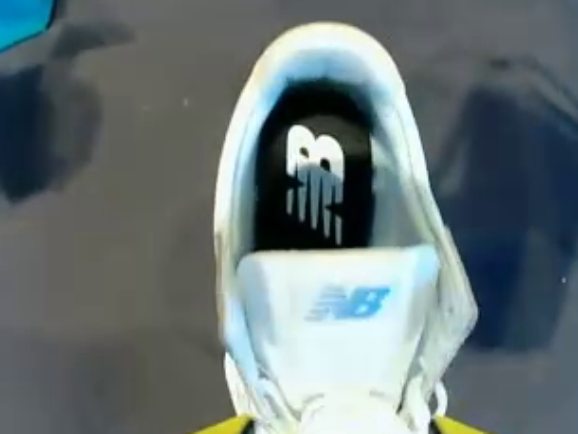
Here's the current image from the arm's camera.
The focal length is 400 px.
Suppose the white tongue and the black insole were shifted, keeping their distances from the camera, so it looked straight through both. Which would be in front, the white tongue or the black insole?
A) the black insole
B) the white tongue
B
Is `depth(the white tongue) - depth(the black insole)` positive or negative?
A) positive
B) negative
B
A horizontal line sweeps up the photo from the bottom edge. Which of the black insole or the white tongue does it touch first?
A) the white tongue
B) the black insole
A
